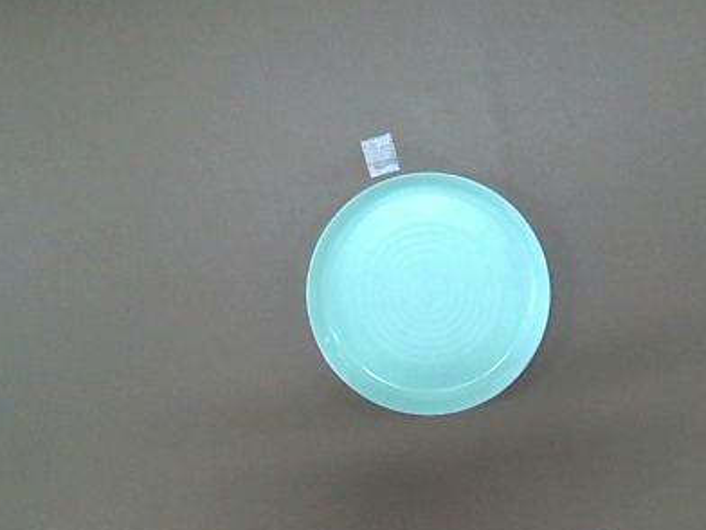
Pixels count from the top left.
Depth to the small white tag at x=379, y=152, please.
About 0.538 m.

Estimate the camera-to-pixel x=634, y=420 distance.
About 0.527 m.

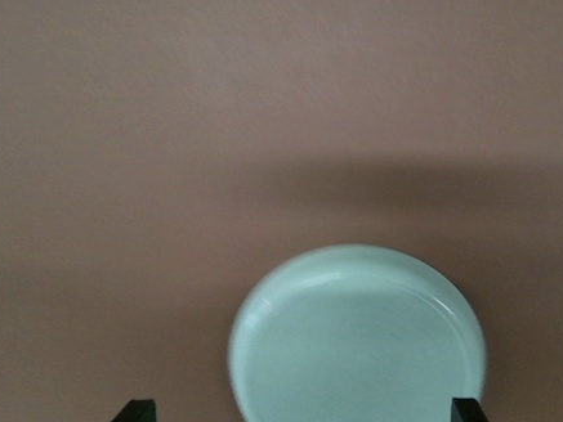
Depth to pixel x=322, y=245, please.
About 0.341 m.

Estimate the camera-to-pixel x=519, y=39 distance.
About 0.294 m.

